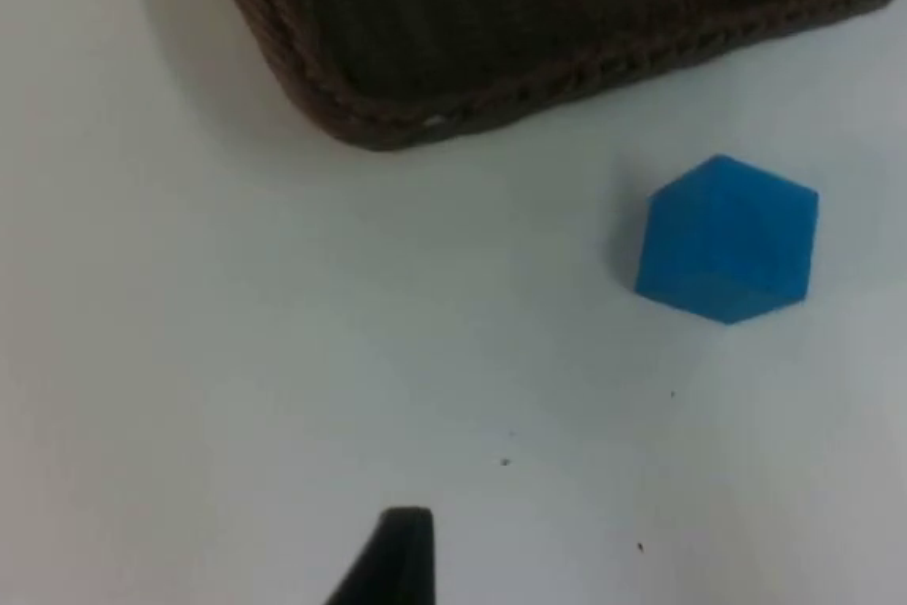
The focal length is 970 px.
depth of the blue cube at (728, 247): 0.375 m
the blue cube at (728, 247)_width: 0.066 m
